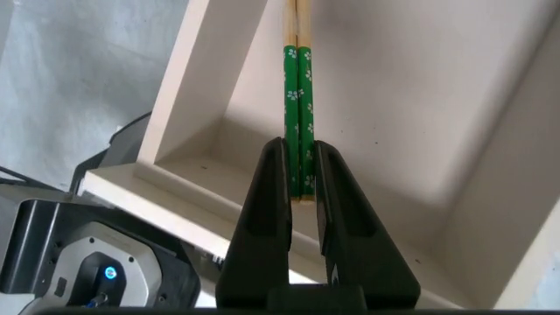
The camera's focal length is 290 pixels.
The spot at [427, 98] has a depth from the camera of 36.4 cm.
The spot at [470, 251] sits 29.4 cm from the camera.
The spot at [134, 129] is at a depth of 59.1 cm.
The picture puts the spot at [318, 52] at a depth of 38.0 cm.
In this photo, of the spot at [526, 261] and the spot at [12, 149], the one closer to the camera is the spot at [526, 261].
